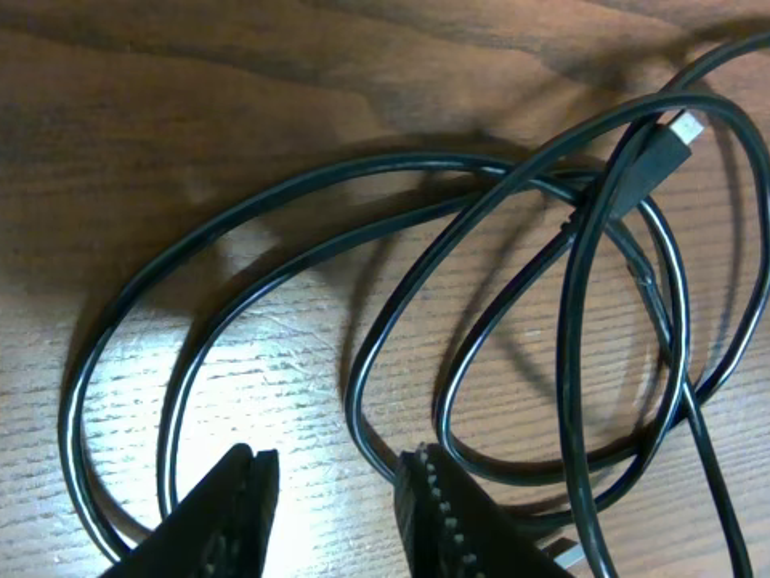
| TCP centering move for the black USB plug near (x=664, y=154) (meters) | right by 0.08; up by 0.05 |
